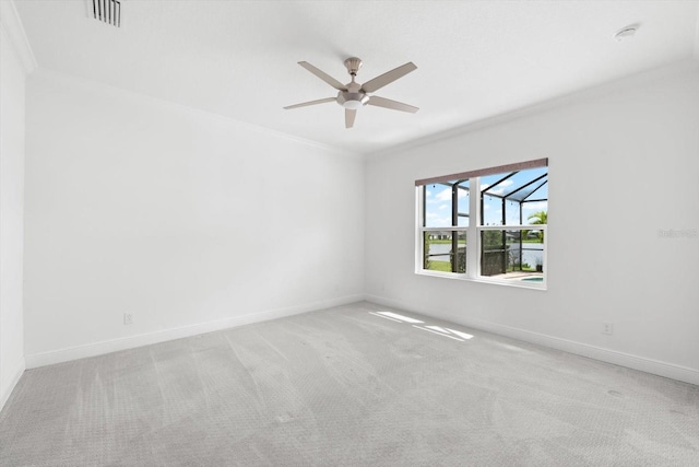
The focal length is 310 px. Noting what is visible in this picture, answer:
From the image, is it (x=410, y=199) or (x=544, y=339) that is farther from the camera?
(x=410, y=199)

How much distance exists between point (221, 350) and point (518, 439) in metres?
2.70

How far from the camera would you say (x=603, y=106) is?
9.78ft

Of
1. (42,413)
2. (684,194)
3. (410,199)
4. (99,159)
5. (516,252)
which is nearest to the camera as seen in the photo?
(42,413)

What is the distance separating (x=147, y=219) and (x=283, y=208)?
169 centimetres

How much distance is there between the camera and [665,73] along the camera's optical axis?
8.59ft

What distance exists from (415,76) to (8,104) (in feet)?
10.4

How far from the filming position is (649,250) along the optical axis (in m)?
2.74

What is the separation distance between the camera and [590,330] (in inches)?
121

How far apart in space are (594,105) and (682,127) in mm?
689

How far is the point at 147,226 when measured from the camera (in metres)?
3.33

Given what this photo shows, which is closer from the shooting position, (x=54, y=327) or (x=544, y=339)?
(x=54, y=327)

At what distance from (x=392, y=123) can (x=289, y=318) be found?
298cm

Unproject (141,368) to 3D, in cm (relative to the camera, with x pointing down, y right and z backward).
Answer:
(120, -186, -277)

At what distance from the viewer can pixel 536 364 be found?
9.44ft

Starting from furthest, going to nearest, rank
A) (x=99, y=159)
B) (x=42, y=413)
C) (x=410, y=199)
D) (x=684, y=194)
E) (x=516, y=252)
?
(x=410, y=199), (x=516, y=252), (x=99, y=159), (x=684, y=194), (x=42, y=413)

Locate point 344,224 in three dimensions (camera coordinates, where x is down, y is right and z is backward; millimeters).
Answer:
(-149, -84, -5309)

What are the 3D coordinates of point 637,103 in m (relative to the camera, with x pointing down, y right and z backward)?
(-1.17, 2.60, -2.80)

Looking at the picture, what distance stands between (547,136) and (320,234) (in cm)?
324

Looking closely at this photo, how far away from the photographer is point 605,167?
2.97 meters

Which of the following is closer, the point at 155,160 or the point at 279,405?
the point at 279,405

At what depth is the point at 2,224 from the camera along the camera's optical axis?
2.19 m

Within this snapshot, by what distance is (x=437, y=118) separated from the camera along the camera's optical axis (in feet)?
12.4
